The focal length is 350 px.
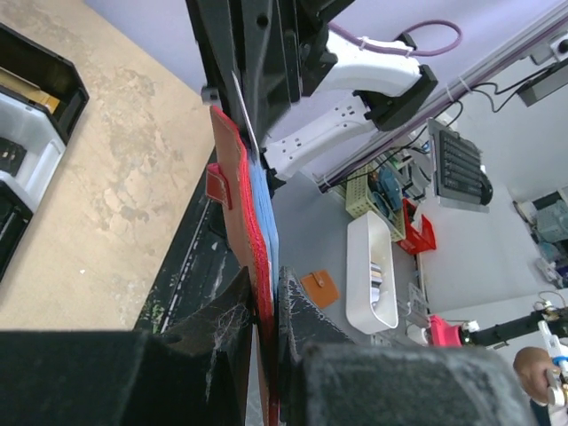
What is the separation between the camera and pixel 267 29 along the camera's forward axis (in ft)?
0.697

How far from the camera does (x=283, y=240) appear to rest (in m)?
0.798

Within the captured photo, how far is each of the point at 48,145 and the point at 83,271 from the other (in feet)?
0.597

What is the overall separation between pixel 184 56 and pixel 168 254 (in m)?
0.504

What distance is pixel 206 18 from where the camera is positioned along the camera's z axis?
211 millimetres

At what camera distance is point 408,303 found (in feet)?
3.284

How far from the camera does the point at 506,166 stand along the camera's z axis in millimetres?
2602

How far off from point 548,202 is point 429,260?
3.365ft

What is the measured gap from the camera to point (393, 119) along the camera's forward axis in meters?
0.545

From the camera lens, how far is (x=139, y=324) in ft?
1.631

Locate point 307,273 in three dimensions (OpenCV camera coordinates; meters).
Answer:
(0.044, 0.133, 0.799)

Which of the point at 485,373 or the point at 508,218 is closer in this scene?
the point at 485,373

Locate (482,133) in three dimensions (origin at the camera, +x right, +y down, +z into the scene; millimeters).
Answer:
(1374, -584, 2425)

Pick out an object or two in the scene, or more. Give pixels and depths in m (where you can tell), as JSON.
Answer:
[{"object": "tray", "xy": [27, 124], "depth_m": 0.459}, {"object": "card holder", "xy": [240, 204]}]

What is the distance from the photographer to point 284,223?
83.0cm

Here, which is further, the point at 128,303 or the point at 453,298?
the point at 453,298

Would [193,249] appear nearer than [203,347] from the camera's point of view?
No

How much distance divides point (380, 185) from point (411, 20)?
52.9 cm
